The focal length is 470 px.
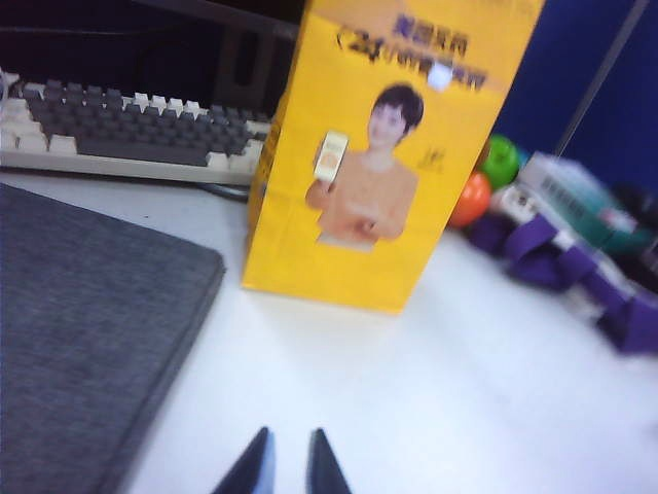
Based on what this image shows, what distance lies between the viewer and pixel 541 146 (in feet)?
3.052

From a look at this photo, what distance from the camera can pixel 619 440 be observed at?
0.375 m

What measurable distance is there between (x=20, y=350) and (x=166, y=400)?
8.3 centimetres

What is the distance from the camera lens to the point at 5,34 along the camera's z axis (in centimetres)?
45.3

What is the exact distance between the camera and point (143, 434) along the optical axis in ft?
0.812

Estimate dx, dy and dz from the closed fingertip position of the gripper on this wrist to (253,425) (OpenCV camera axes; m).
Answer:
(-0.042, 0.070, 0.191)

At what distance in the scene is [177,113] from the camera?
541mm

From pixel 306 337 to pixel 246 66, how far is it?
0.377m

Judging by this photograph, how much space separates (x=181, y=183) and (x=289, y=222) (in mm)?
205

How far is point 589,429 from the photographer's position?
0.376 meters

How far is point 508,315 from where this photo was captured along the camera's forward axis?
1.601ft

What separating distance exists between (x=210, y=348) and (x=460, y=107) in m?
0.244

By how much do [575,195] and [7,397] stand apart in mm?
575

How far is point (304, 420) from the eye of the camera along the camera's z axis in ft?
0.988

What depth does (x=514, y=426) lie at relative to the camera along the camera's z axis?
1.162 ft

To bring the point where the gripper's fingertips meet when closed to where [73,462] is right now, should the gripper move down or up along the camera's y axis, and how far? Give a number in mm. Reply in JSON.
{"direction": "down", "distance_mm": 61}

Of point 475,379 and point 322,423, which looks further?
point 475,379

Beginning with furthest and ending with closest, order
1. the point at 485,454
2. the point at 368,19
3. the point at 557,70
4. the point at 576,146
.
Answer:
the point at 576,146 → the point at 557,70 → the point at 485,454 → the point at 368,19

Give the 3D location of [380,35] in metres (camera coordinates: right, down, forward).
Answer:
(0.027, -0.135, 0.298)

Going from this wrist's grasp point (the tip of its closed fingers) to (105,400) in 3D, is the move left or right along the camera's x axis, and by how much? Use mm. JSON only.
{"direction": "left", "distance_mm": 113}

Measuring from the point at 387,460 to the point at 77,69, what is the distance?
52.3 cm

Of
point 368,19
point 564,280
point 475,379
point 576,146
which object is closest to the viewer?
point 368,19

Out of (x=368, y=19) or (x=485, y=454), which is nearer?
(x=368, y=19)

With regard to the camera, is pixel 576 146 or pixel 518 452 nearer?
pixel 518 452

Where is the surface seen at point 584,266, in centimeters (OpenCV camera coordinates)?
(27.3, 2.0, 51.8)

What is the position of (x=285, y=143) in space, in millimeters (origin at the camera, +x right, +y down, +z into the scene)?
(-37, -74, 329)

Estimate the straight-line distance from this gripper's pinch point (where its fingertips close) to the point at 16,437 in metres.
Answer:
0.191
